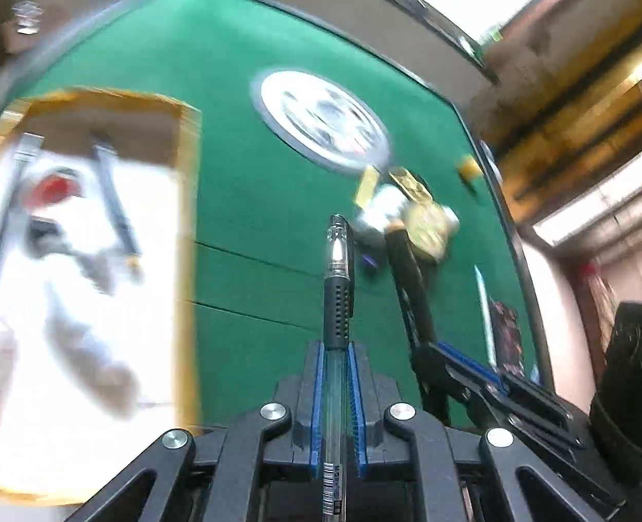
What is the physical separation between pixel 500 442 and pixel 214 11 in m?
0.682

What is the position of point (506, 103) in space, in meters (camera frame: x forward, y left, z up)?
(1.360, -0.996, 0.862)

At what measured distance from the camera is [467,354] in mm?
339

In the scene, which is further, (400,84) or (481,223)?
(400,84)

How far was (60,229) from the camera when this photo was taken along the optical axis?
175 mm

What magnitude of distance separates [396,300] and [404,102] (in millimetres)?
476

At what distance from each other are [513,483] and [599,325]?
376.2 cm

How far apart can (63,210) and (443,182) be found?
52.4cm

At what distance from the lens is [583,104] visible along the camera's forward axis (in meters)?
1.065

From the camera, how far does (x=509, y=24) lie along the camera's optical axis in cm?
103.4

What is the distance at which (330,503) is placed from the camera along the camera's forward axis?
0.277 ft

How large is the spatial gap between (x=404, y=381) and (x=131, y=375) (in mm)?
230

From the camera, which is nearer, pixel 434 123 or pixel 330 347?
pixel 330 347

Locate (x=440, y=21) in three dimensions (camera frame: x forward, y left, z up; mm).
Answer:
(1086, -538, 1105)

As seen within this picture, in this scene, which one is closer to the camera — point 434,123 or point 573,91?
point 434,123

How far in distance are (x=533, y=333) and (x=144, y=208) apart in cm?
57.8

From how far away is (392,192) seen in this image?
1.167 feet

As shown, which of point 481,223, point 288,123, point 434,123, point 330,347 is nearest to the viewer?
point 330,347

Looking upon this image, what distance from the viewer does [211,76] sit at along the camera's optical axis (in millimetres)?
342

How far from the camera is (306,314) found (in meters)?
0.264

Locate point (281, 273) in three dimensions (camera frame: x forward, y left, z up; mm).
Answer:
(271, 33, -11)

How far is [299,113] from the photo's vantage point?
15.19 inches

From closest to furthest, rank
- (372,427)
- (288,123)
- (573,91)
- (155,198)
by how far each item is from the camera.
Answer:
(372,427), (155,198), (288,123), (573,91)
